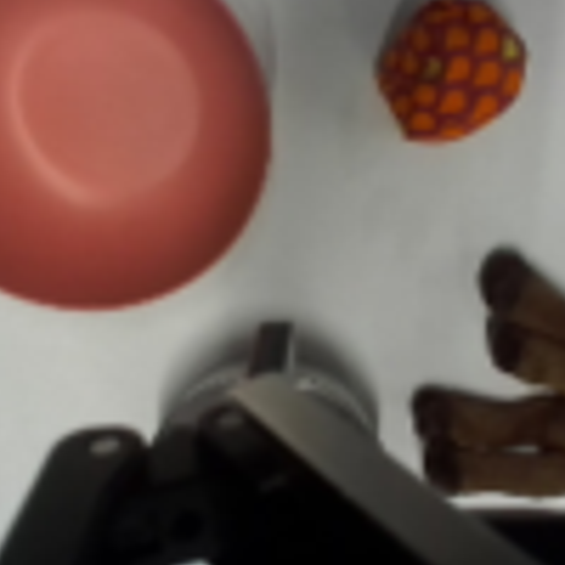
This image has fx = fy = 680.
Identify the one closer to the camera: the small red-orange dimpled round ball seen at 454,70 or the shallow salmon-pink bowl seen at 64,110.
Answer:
the small red-orange dimpled round ball
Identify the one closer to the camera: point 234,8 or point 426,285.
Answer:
point 234,8
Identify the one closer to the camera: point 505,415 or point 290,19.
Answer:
point 290,19
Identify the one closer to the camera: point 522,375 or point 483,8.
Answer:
point 483,8
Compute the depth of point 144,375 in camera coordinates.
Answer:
419 millimeters
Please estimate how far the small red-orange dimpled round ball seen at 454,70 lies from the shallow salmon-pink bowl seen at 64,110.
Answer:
199 millimeters
